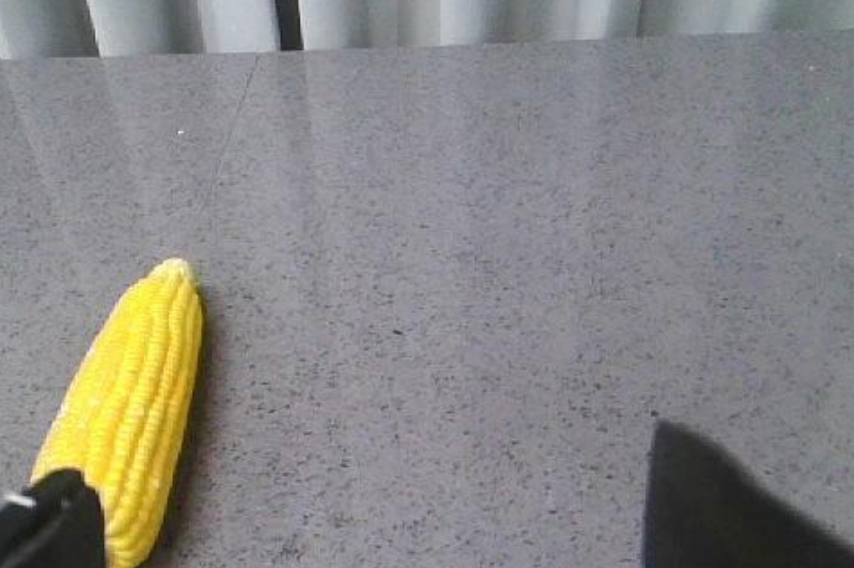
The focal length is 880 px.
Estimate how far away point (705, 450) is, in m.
0.11
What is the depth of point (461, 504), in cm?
35.6
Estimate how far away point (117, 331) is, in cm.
38.5
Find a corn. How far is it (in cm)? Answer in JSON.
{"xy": [119, 428], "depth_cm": 33.7}
